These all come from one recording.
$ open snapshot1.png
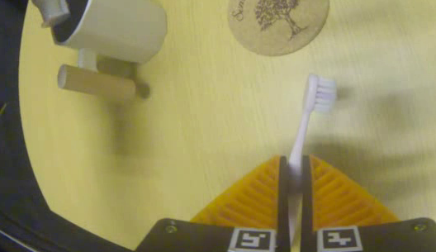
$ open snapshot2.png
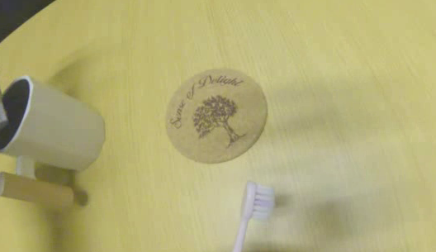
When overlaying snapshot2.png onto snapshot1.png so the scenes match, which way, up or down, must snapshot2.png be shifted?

up

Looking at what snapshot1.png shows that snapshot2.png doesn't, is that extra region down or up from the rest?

down

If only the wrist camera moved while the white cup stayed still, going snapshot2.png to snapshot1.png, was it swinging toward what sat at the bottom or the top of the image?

the bottom

